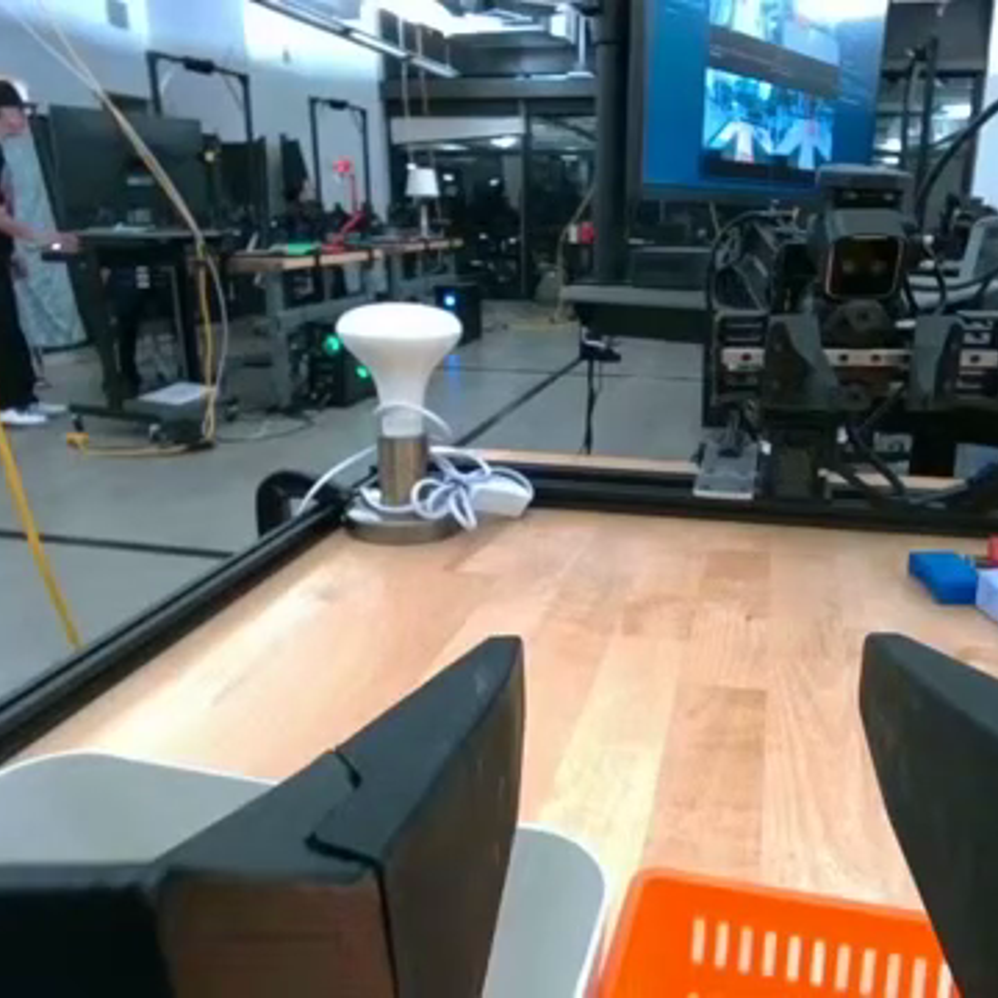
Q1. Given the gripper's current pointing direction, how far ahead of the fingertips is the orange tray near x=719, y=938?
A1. 102 mm

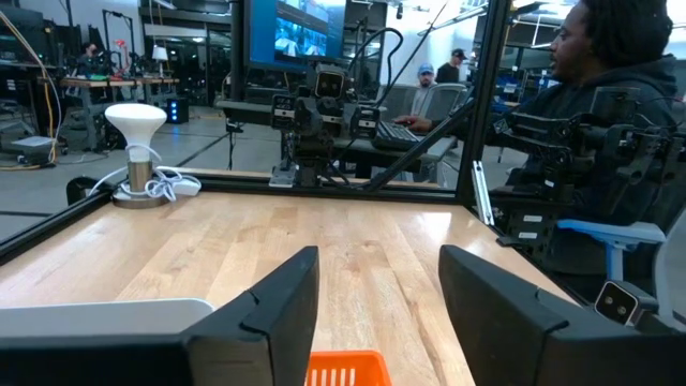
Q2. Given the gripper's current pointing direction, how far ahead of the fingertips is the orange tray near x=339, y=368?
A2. 113 mm

